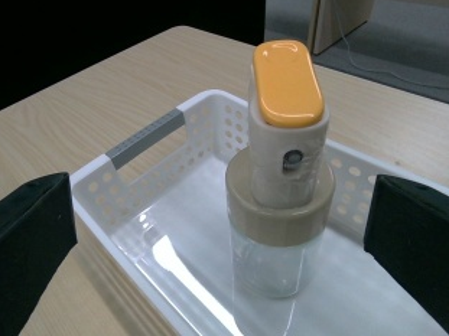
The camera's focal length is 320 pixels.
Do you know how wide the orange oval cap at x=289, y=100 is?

2.6 cm

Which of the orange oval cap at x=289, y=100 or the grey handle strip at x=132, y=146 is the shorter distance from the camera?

the orange oval cap

